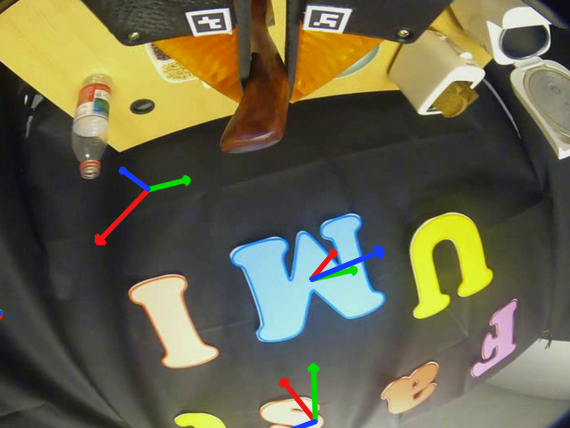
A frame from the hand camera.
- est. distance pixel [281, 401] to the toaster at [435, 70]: 1037 millimetres.
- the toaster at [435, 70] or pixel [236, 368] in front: The toaster at [435, 70].
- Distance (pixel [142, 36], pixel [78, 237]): 705 millimetres.
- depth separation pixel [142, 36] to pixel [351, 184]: 609 millimetres.
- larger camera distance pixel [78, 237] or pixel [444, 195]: Pixel [444, 195].
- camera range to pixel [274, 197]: 648 millimetres.
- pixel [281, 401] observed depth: 581 millimetres.
